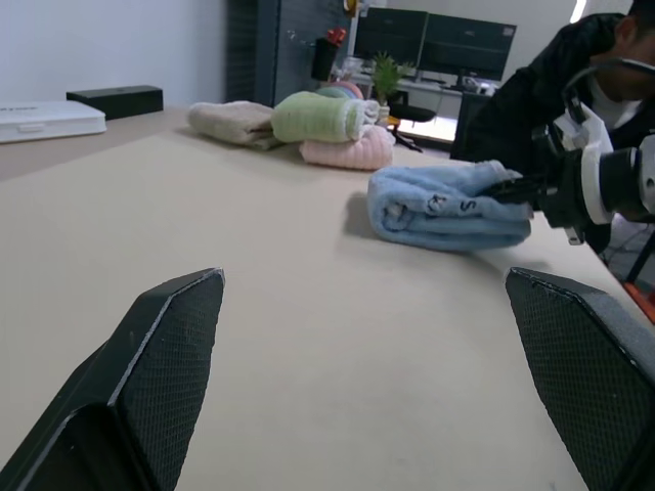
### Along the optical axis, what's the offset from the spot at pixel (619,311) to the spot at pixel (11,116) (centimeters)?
It's 41.0 centimetres farther away.

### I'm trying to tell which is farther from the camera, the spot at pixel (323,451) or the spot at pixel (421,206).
The spot at pixel (421,206), it's more distant.

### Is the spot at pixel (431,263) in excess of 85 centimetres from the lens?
no

